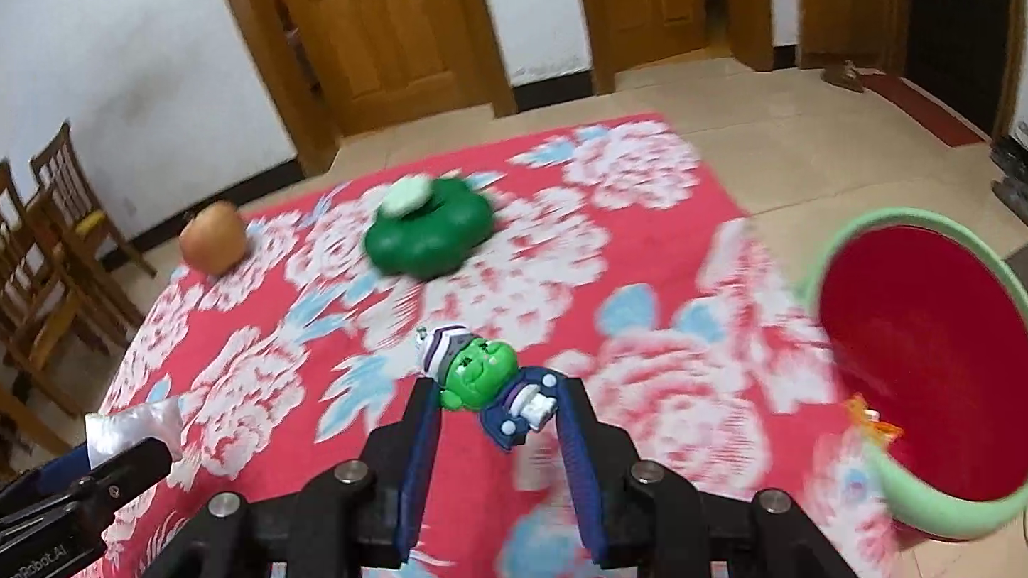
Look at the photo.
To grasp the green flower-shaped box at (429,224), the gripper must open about 86 mm.
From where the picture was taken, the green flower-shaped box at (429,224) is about 281 mm away.
